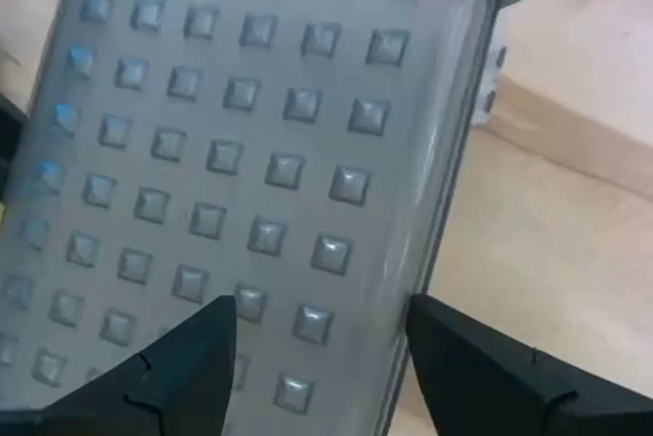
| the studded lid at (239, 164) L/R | left |
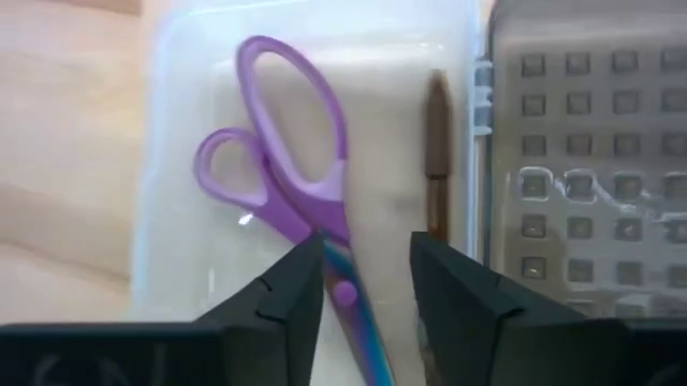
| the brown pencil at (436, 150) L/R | right |
